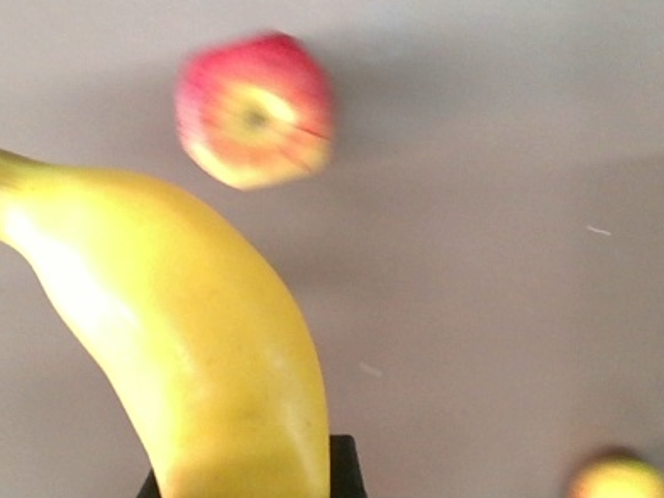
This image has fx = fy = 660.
Query: Picture the camera frozen in place: which way must the banana move to reach the horizontal centre of the image?
Result: right
Query: The apple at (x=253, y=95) doesn't move. Which direction in the frame, up or down, does the banana have to travel to reach it?
Result: up
Query: Is the apple narrow enough to fit between fingers that open to 2 inches? True or false?
Result: false
Query: Is the banana farther from the camera than the apple? Answer farther if so, closer if not.
Result: closer
